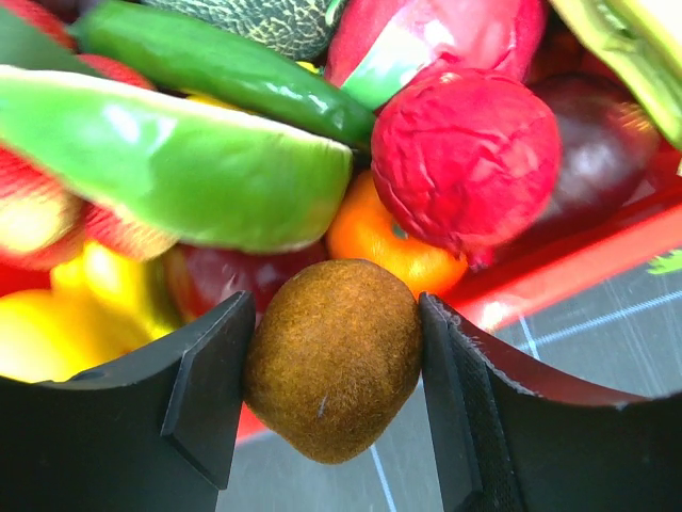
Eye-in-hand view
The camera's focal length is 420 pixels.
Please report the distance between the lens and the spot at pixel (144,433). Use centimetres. Approximately 6cm.
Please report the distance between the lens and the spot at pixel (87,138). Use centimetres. Approximately 11cm.
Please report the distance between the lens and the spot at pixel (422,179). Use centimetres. Approximately 13cm.
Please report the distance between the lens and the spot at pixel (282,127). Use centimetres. Approximately 13cm.
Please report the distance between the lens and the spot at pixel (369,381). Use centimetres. Approximately 11cm.
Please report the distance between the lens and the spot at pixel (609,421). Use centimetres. Approximately 5cm.
